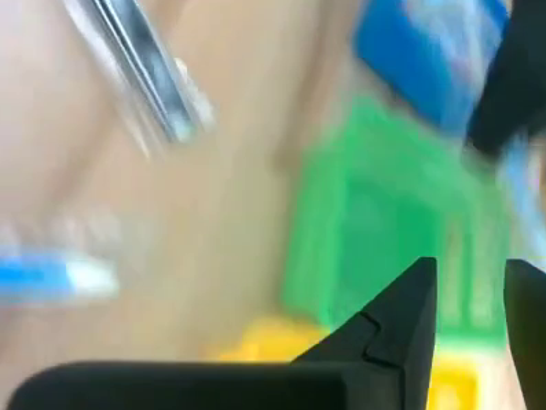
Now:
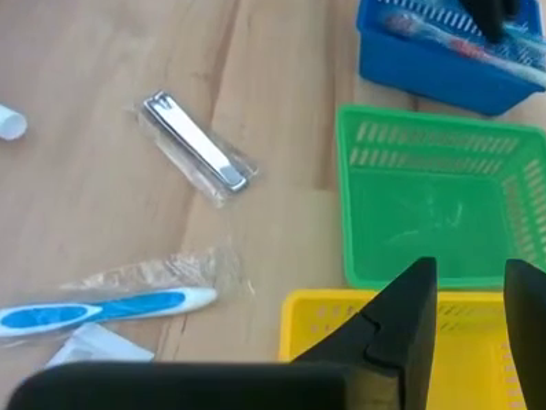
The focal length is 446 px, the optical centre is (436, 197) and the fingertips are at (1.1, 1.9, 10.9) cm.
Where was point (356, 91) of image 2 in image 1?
[343, 64]
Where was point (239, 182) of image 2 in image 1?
[183, 130]
